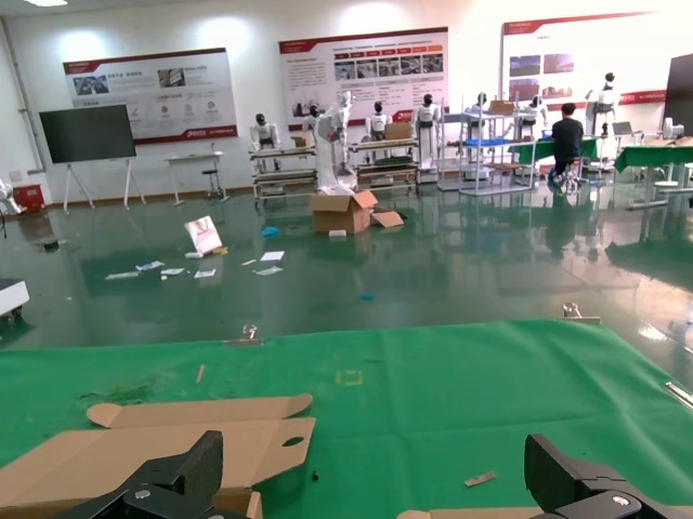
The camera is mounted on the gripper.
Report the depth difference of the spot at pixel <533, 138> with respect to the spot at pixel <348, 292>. Roughly 10.2 feet.
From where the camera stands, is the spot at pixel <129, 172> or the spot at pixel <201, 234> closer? The spot at pixel <201, 234>.
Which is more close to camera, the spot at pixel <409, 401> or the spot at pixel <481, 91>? The spot at pixel <409, 401>.
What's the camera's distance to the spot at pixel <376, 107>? Roughly 21.9 feet.
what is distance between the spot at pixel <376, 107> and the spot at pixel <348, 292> Roughly 14.9 feet.
